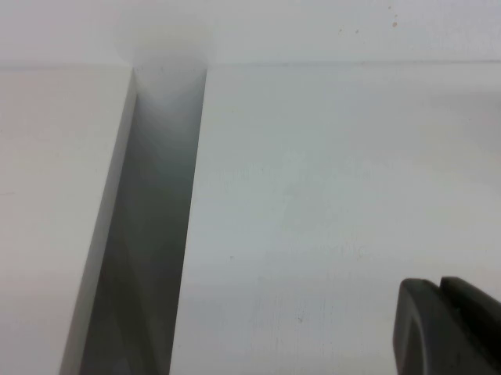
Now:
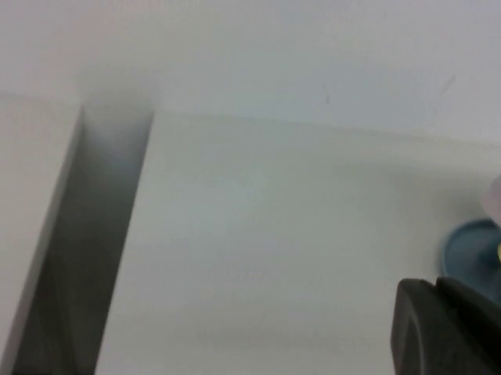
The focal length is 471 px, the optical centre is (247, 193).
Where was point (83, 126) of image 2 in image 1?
[136, 94]
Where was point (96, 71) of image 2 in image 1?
[143, 28]
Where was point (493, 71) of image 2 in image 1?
out of view
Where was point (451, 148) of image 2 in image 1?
out of view
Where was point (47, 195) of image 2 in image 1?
[106, 157]
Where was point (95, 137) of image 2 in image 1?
[149, 104]
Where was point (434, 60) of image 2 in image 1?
out of view
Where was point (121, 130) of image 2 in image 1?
[175, 94]
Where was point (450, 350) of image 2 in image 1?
on the gripper
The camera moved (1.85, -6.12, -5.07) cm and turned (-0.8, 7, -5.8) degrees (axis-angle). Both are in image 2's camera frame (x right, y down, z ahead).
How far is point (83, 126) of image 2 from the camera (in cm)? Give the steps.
Same point in image 1: (136, 94)
Lens distortion: small
Without the rotation = (136, 94) rotated by (0.8, -7, 5.8) degrees = (84, 69)
Disparity in y = 69 - 126 = -57 px
Pixels from centre = 69 - 193 = -124 px
Depth = (focal length * move down - pixels from centre * move ahead) / disparity = (471 * (-6.12) - (-124) * (-5.07)) / (-57) = (-2882.52 - 628.68) / (-57) = -3511.2 / (-57) = 61.6 cm
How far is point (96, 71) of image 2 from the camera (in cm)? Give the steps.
Same point in image 1: (143, 28)
Lens distortion: small
Without the rotation = (143, 28) rotated by (0.8, -7, 5.8) degrees = (99, 2)
Disparity in y = 2 - 71 = -69 px
Pixels from centre = 2 - 193 = -191 px
Depth = (focal length * move down - pixels from centre * move ahead) / disparity = (471 * (-6.12) - (-191) * (-5.07)) / (-69) = (-2882.52 - 968.37) / (-69) = -3850.89 / (-69) = 55.8 cm
